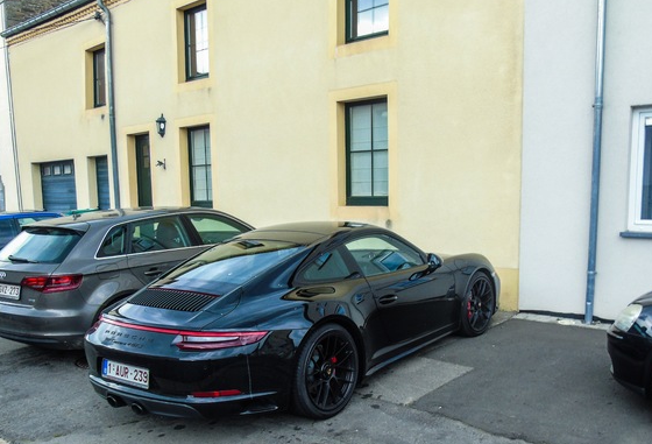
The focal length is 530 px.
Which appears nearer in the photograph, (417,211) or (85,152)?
(417,211)

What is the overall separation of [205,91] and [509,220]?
21.9 feet

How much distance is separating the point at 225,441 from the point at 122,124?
10619 mm

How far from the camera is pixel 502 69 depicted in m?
6.76

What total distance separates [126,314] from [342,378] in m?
1.73

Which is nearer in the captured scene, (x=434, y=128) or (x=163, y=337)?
(x=163, y=337)

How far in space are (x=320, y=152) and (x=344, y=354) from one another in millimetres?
5135

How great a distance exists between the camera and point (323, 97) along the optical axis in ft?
28.4

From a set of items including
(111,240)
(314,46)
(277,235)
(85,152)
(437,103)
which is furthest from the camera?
(85,152)

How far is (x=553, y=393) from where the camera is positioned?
431 centimetres

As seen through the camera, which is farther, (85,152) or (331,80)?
(85,152)

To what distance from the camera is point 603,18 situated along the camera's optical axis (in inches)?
235

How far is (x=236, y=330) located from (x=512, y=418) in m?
2.13

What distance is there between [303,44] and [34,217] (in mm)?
5250

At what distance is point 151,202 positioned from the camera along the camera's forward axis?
40.8 feet

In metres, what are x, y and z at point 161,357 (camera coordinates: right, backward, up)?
(-1.09, -3.50, -0.89)

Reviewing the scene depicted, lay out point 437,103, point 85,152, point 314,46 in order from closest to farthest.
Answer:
point 437,103 < point 314,46 < point 85,152

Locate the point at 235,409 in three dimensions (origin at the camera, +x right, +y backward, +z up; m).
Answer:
(-0.60, -3.54, -1.26)

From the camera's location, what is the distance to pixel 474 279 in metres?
5.78

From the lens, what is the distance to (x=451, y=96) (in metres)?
7.21

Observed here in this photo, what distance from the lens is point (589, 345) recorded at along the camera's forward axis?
5.47 meters

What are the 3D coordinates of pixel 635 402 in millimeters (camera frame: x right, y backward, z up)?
(2392, -4060, -1396)

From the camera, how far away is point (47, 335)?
518 centimetres
